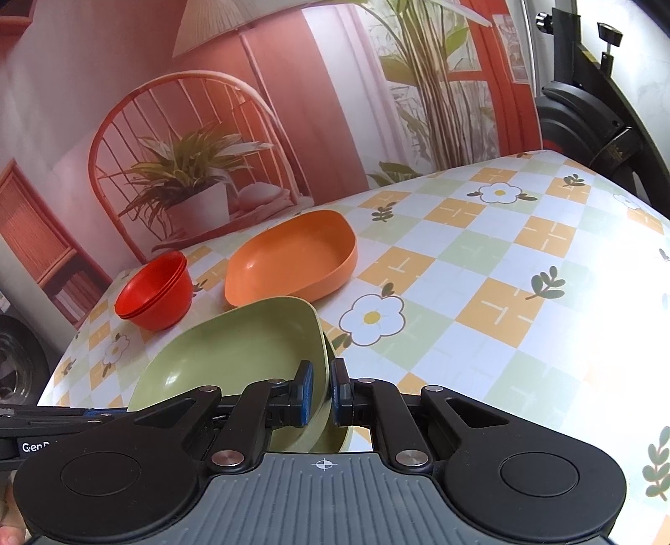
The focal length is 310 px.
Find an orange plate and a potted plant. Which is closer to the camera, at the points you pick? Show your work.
Orange plate: pixel (305, 258), depth ~ 36.3 cm
Potted plant: pixel (184, 180), depth ~ 54.9 cm
Comparison: 36.3 < 54.9
Closer: orange plate
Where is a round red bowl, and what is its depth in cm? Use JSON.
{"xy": [157, 277], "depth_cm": 40.6}
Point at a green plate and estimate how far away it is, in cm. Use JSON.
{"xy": [256, 341], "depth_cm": 20.6}
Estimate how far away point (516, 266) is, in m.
0.24
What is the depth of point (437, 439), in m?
0.07
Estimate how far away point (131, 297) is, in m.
0.38
